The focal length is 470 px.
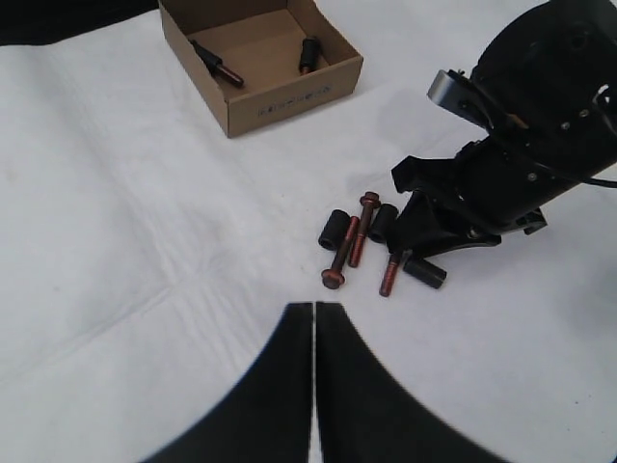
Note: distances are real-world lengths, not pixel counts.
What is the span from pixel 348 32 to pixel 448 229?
0.309 meters

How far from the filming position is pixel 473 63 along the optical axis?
0.565 metres

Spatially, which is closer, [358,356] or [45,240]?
[358,356]

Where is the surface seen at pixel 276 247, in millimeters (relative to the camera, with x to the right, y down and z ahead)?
(-29, 32, 416)

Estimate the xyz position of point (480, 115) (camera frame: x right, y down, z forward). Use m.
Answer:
(0.100, -0.056, 0.280)

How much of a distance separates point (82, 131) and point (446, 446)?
45.6 cm

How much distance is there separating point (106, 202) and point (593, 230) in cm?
46.0

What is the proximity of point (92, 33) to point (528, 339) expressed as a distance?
0.516 meters

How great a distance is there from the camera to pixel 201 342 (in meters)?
0.369

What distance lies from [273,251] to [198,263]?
0.211ft

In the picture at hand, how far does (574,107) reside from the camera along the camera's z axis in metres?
0.250

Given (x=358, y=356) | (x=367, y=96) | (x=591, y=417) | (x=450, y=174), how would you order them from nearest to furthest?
1. (x=358, y=356)
2. (x=450, y=174)
3. (x=591, y=417)
4. (x=367, y=96)

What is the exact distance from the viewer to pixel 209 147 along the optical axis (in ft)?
1.491

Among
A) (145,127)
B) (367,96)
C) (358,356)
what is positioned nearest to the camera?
(358,356)

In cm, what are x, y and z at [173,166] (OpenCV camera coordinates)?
(-12.5, -4.1, 43.9)

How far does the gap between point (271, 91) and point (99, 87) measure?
17.4 cm

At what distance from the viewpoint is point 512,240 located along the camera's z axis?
1.491ft

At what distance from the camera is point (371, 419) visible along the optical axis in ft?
0.226

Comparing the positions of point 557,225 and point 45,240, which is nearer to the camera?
point 45,240

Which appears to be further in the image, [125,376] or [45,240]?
[45,240]

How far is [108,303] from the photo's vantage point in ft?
1.225

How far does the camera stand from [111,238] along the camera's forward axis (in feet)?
1.307

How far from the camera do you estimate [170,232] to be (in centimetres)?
40.8
